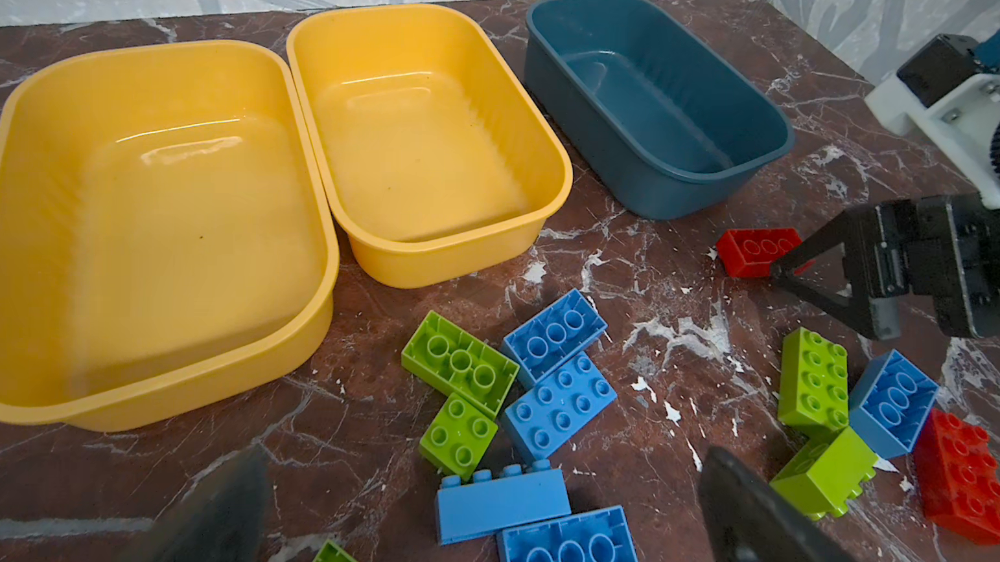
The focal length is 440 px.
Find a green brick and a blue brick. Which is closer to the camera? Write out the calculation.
Green brick: at (447, 357), depth: about 26.4 cm
Blue brick: at (486, 505), depth: about 20.9 cm
Depths: 20.9 < 26.4
Answer: blue brick
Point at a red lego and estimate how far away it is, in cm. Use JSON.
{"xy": [957, 467], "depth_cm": 26.4}
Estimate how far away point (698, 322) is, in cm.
32.4
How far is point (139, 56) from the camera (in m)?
0.31
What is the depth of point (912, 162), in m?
0.48
